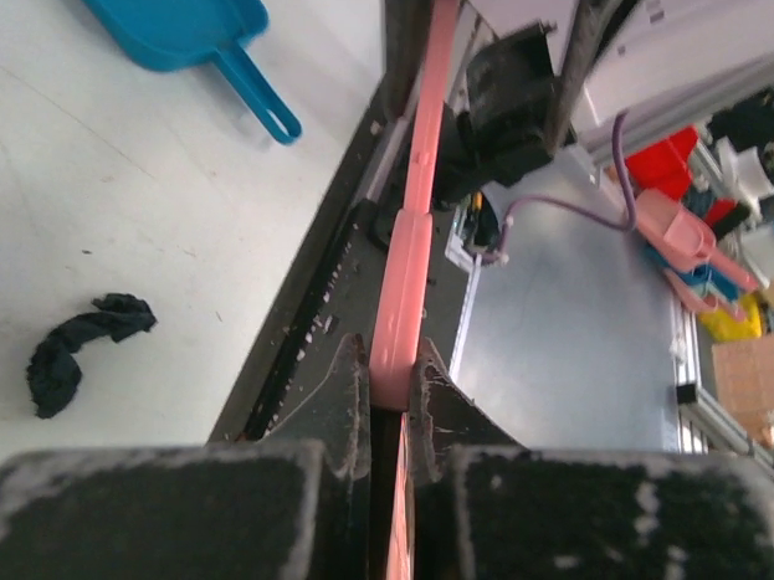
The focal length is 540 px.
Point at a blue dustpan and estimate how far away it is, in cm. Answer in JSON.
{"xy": [182, 26], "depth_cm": 35.2}
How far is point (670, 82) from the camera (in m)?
0.338
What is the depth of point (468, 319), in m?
0.453
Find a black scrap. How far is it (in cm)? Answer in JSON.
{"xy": [123, 318], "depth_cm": 25.2}
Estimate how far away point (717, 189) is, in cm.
100.2
